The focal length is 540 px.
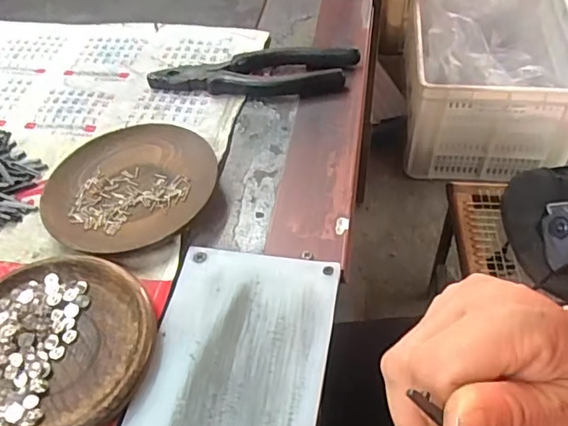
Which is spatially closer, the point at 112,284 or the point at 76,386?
the point at 76,386

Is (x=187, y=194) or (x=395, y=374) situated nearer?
(x=395, y=374)

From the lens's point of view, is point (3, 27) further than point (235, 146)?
Yes

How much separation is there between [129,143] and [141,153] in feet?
0.045

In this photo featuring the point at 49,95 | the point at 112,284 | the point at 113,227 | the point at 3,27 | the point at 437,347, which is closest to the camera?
the point at 437,347

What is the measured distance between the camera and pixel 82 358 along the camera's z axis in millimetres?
290

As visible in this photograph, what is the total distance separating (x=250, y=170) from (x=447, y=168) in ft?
3.064

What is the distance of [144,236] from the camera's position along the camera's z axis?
335 millimetres

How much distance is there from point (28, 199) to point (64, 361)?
0.468 ft

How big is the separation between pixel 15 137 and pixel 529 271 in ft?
2.056

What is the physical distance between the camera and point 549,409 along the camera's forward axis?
19.0 centimetres

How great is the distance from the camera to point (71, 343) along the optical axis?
297 mm

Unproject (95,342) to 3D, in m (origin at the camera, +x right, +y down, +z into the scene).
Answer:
(-0.104, 0.071, 0.295)

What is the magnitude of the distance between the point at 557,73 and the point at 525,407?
3.704 ft

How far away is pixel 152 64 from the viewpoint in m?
0.482

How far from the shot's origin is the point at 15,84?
18.70 inches

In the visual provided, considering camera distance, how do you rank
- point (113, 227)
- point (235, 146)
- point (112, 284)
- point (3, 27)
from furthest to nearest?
1. point (3, 27)
2. point (235, 146)
3. point (113, 227)
4. point (112, 284)

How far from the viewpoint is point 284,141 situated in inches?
15.90

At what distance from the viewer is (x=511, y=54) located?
46.98 inches

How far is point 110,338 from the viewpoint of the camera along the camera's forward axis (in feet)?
0.965

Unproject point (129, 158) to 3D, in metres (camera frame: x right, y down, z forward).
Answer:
(-0.112, -0.039, 0.392)

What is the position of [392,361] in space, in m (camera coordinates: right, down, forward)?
(0.043, 0.059, 0.213)

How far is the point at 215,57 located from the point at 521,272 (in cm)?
50.2
